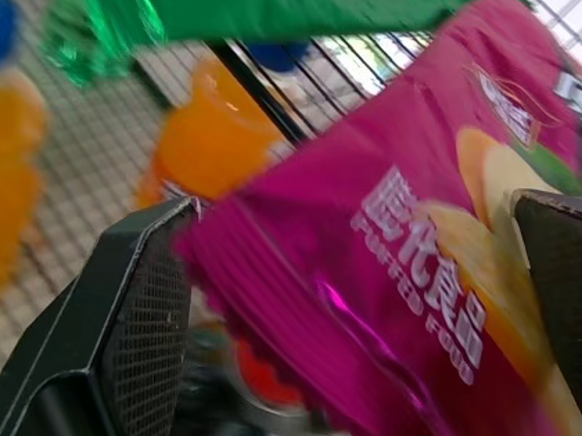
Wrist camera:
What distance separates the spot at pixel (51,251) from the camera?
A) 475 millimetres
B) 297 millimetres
B
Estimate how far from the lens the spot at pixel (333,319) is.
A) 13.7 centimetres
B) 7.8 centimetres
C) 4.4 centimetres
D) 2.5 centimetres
B
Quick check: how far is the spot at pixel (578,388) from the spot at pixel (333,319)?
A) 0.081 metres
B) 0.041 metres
B
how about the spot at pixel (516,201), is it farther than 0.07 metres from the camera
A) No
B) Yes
B
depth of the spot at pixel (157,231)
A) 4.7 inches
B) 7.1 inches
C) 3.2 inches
C
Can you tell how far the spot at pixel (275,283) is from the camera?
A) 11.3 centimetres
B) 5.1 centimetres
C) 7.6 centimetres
C
